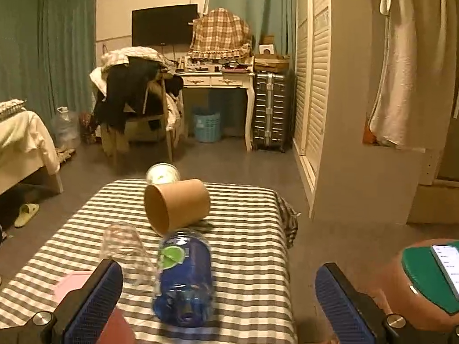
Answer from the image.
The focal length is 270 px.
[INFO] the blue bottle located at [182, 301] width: 2.3 inches
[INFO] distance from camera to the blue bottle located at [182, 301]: 10.0 inches
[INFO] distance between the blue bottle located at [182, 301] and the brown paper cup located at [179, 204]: 7.2 inches
